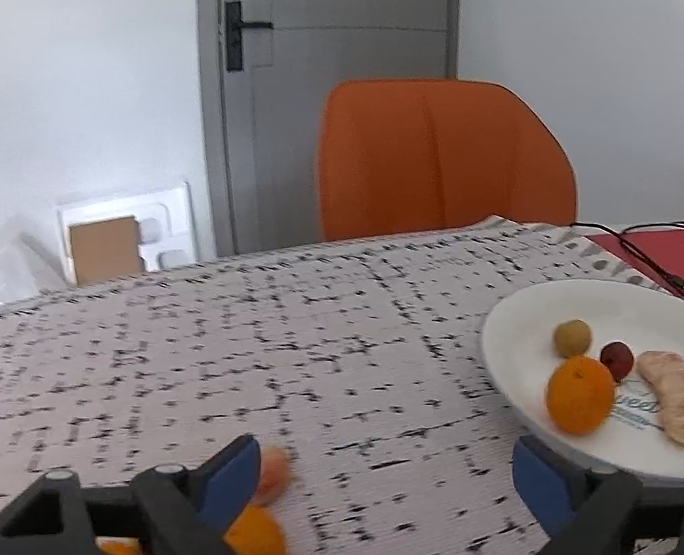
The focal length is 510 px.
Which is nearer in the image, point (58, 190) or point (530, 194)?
point (530, 194)

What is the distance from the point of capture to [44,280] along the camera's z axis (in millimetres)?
1390

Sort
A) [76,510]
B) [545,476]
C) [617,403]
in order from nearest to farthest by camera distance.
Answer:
1. [76,510]
2. [545,476]
3. [617,403]

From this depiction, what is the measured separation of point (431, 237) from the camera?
0.528 m

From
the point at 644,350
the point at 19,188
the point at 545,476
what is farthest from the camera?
the point at 19,188

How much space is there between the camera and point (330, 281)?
43.0 cm

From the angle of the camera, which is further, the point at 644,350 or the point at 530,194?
the point at 530,194

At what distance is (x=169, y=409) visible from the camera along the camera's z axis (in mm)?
284

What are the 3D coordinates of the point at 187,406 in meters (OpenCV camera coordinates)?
(-0.094, 0.076, 0.286)

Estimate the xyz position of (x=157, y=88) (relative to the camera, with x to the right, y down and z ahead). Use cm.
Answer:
(-59.4, -60.7, 145.3)

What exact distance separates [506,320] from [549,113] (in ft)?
3.761

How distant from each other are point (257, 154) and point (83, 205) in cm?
60.9

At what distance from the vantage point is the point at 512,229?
548mm

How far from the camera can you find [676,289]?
0.418 meters

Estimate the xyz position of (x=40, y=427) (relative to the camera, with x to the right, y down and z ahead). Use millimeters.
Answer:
(-195, 89, 270)

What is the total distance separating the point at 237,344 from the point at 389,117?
52.0 cm

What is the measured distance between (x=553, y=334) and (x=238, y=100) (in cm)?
144.9

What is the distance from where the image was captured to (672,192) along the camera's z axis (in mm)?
882

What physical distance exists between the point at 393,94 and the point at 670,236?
18.55 inches

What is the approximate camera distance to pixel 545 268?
0.447 meters

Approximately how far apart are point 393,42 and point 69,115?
1.097 metres

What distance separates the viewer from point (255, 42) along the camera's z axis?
1475mm

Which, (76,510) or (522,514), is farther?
(522,514)
